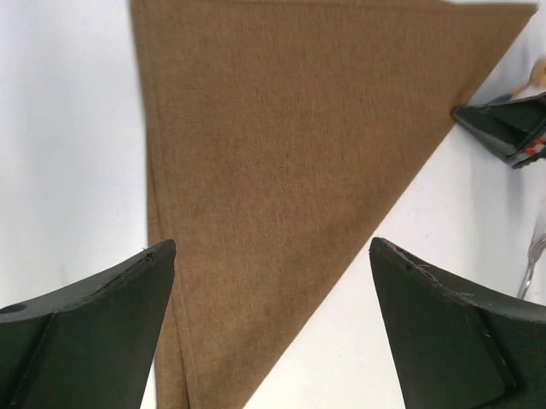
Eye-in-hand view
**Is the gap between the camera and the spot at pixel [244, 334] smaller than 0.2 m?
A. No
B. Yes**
A

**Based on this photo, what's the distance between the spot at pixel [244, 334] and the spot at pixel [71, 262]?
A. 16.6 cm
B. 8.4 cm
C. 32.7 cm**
A

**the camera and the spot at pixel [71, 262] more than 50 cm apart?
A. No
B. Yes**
A

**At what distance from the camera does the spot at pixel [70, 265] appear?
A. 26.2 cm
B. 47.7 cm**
A

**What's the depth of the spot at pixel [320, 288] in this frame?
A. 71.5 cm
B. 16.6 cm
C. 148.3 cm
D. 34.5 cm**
D

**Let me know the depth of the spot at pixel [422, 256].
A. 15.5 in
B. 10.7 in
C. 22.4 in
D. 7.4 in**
A

